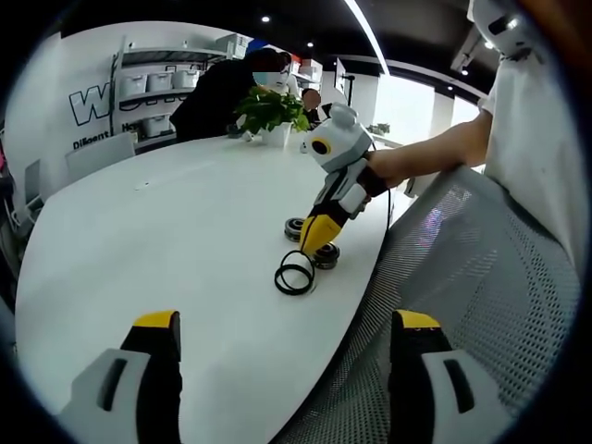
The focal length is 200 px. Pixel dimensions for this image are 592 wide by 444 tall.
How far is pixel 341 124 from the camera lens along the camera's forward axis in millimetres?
216

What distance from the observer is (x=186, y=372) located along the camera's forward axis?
11.8cm

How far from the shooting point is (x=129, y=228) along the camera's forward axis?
0.27m

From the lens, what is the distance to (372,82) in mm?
4029

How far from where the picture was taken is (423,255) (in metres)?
0.21

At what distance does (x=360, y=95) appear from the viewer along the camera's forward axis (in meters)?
4.37

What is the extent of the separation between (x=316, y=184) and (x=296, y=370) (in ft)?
1.45

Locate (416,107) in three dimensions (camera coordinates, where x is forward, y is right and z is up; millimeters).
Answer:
(3710, 3322, 3154)

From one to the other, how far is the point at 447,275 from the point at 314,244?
15.3 cm

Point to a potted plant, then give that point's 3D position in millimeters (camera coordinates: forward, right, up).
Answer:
(271, 110), at (771, -94, 522)

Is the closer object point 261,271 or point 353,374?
point 353,374

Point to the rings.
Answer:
(293, 277)

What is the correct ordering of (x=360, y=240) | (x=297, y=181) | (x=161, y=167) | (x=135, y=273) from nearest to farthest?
(x=135, y=273)
(x=360, y=240)
(x=297, y=181)
(x=161, y=167)

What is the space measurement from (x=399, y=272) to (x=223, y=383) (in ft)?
0.82

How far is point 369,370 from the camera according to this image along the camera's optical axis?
133 millimetres

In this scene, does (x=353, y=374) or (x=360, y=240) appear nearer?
(x=353, y=374)

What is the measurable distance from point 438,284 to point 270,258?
20.9cm

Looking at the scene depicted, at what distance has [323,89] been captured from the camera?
456.4 cm

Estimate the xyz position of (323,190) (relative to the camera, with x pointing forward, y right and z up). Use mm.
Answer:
(277, 45, 52)
